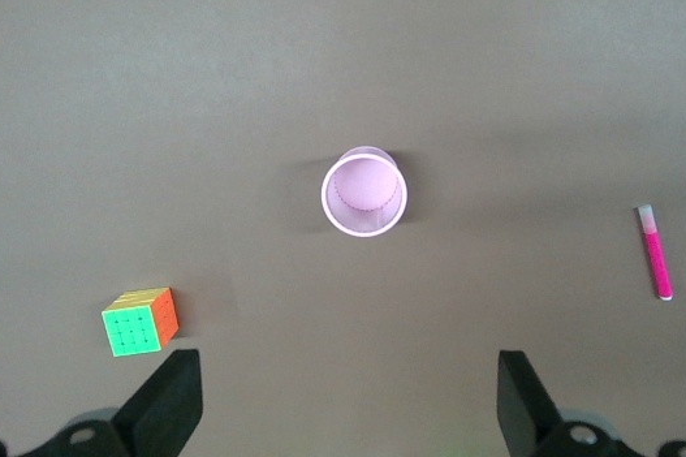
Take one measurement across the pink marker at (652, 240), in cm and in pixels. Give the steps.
True size ≈ 13.2 cm
Edge pixels: (643, 205), (667, 300)
Size in pixels = √((667 − 643)² + (300 − 205)²) = 98 px
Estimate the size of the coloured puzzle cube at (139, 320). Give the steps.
True size ≈ 8.0 cm
Edge pixels: (134, 290), (146, 352)
Size in pixels = √((146 − 134)² + (352 − 290)²) = 63 px
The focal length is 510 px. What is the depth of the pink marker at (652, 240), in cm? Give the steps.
Distance from the camera = focal length × true size ÷ size in pixels = 510 × 13.2 ÷ 98 = 68.7 cm
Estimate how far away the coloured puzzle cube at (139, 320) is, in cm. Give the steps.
Distance from the camera = focal length × true size ÷ size in pixels = 510 × 8.0 ÷ 63 = 64.8 cm
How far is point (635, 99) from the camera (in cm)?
61.2
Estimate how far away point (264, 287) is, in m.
0.66
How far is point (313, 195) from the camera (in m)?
0.63
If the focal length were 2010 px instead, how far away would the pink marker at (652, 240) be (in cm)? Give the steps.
Distance from the camera = focal length × true size ÷ size in pixels = 2010 × 13.2 ÷ 98 = 270.7 cm
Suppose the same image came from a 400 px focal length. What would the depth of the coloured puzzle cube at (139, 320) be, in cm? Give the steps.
Distance from the camera = focal length × true size ÷ size in pixels = 400 × 8.0 ÷ 63 = 50.8 cm
